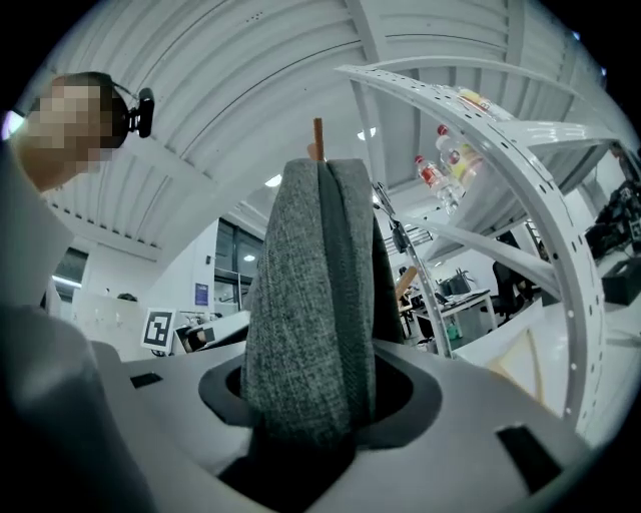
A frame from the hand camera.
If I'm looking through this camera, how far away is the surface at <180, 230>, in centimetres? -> 155.4 centimetres
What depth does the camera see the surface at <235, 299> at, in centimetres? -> 356.0 centimetres
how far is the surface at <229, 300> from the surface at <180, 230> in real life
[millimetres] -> 2376 millimetres
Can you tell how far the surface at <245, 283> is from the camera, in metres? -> 4.059 metres
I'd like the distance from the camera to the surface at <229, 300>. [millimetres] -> 3400 millimetres
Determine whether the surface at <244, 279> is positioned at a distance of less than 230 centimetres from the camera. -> no
